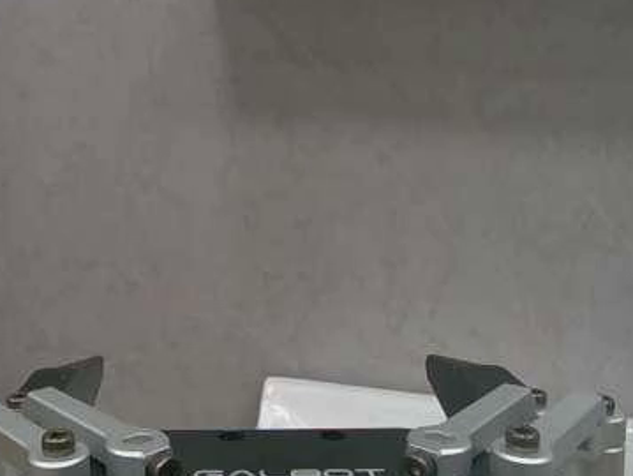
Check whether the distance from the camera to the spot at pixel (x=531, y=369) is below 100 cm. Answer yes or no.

yes

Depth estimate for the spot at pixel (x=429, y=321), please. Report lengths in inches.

Approximately 25.1 in.

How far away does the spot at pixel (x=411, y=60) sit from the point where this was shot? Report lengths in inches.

About 23.3 in from the camera.

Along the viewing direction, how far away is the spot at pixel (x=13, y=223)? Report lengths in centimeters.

63.5 cm from the camera.

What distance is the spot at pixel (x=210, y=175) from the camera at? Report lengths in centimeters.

The spot at pixel (x=210, y=175) sits about 61.9 cm away.

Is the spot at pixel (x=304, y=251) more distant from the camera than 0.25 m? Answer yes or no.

yes

